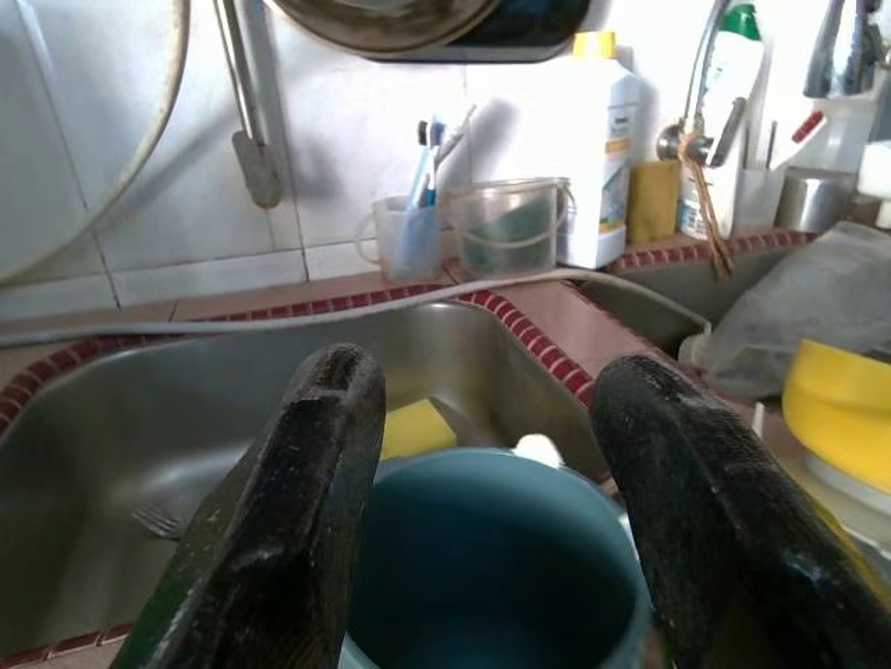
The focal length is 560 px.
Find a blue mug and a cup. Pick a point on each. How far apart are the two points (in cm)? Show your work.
Blue mug: at (499, 560), depth ~ 19.7 cm
Cup: at (407, 233), depth ~ 55.1 cm
Gap across the image ~ 18.6 cm
Depth gap = 55.1 - 19.7 = 35.4 cm
Straight-line distance = sqrt(gap across the image**2 + depth gap**2) = sqrt(18.6**2 + 35.4**2) = 40.0 cm
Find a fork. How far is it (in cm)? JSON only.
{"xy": [164, 526], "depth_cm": 49.5}
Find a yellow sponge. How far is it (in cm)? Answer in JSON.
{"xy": [415, 431], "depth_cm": 56.1}
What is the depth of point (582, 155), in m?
0.548
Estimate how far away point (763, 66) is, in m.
0.615
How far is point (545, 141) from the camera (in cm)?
58.7
